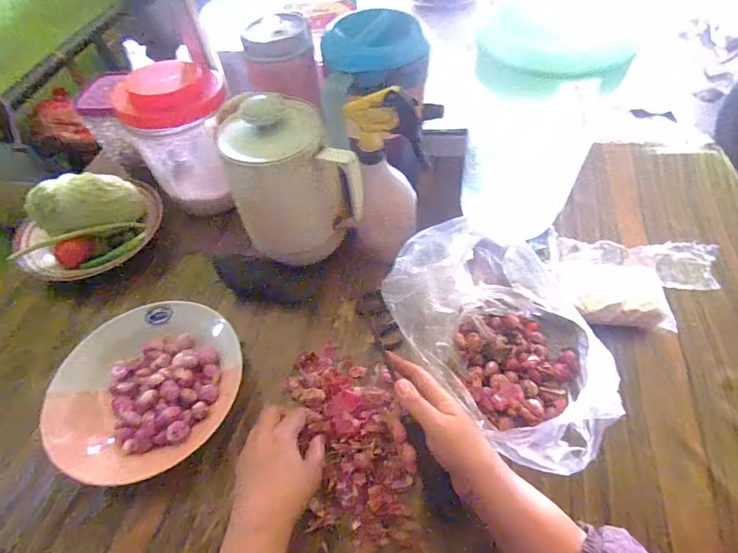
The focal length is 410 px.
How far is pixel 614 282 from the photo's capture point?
50.1 cm

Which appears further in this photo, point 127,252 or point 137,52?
point 137,52

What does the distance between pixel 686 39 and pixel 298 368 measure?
2.476 metres

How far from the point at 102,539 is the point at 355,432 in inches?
9.96

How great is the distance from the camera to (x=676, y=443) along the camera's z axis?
42.3cm

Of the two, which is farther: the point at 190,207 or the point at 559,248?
the point at 190,207

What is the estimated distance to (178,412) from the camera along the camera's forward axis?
43.0 centimetres

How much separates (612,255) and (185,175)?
59.9 cm

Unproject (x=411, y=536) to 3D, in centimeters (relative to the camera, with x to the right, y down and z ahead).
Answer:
(3.9, 24.1, 38.2)

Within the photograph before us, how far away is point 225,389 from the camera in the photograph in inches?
17.81

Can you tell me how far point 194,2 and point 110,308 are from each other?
0.436 m

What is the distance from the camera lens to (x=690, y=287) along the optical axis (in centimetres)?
51.7

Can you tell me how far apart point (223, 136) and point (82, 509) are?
0.401 metres

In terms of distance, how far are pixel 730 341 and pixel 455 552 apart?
38.9 centimetres

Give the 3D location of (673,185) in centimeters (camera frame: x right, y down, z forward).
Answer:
(45.1, -13.5, 61.1)

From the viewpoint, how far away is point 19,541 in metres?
0.388

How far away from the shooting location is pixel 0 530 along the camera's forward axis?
15.59 inches

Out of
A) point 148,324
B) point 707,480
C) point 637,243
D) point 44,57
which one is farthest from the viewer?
point 44,57

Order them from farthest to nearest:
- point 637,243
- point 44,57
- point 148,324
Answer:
point 44,57 > point 637,243 > point 148,324

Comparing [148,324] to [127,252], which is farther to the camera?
[127,252]

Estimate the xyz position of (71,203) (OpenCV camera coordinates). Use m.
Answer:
(-0.397, -0.097, 0.551)

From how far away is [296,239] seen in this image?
519 mm

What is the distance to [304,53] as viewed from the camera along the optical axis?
47.8cm
